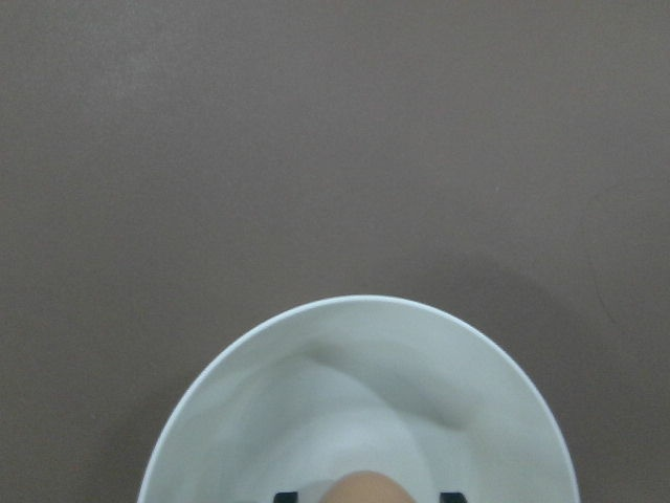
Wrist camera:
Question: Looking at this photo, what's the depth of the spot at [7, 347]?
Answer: 6.4 in

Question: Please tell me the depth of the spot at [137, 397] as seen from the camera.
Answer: 6.5 in

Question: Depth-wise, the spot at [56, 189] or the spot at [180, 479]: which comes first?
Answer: the spot at [180, 479]

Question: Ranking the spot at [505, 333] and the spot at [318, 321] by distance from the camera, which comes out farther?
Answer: the spot at [505, 333]

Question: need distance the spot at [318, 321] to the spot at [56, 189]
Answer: 4.3 in

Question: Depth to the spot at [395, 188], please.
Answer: 7.8 in

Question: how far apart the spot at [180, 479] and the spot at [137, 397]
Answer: 1.5 in

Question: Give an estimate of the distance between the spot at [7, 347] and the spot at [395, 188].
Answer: 5.9 in

